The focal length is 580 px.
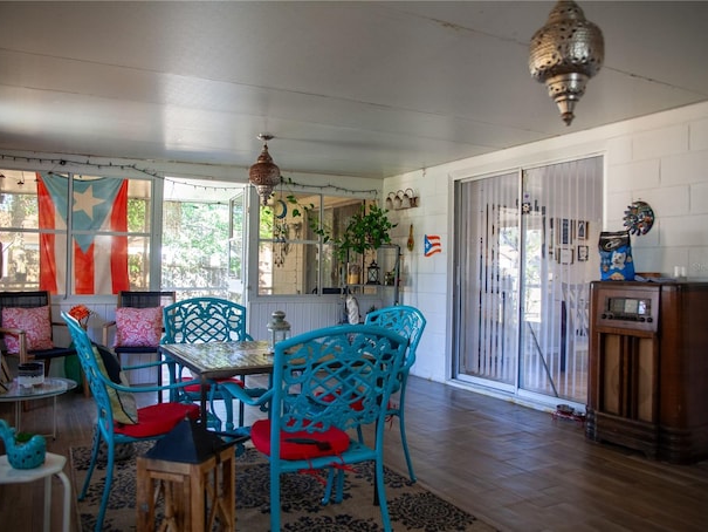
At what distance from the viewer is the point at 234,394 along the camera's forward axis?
2540 mm

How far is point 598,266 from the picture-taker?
4.44 m

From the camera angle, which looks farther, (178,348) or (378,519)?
(178,348)

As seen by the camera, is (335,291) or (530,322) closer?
(530,322)

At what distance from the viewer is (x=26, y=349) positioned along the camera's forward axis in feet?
15.4

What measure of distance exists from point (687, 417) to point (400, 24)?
9.41 feet

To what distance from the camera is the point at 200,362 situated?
9.21ft

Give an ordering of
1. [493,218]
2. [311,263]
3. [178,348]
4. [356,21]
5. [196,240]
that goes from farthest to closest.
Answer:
[196,240]
[311,263]
[493,218]
[178,348]
[356,21]

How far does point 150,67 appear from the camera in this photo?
3.28 m

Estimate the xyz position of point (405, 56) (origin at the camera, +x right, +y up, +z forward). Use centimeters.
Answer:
(27, 111, 307)

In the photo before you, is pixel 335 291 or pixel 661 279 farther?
pixel 335 291

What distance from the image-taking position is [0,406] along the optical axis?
15.5 ft

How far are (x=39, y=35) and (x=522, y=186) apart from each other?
3838 millimetres

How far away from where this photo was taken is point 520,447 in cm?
381

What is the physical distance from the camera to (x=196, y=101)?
3.92m

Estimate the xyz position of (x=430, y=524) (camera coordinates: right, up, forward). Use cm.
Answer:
(35, -117, 261)

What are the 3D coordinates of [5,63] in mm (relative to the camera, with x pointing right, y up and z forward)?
(-1962, 1136, 3271)

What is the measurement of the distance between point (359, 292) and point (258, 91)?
3.66m

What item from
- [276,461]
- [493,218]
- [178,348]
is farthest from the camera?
[493,218]

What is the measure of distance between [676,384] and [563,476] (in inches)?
37.2

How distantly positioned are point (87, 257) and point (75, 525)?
3706 millimetres

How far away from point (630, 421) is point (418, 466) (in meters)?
1.44

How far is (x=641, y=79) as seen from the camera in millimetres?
3341
